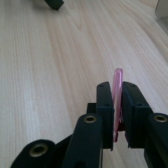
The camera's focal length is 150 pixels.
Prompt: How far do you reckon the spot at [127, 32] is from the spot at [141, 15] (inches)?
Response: about 1.8 inches

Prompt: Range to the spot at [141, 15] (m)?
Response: about 0.219 meters

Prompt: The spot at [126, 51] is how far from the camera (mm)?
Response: about 183 millimeters

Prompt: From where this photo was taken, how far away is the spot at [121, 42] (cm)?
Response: about 19.2 centimeters

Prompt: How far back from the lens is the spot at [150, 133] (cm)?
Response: about 6.4 centimeters

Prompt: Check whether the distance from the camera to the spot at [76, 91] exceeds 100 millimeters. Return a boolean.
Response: true

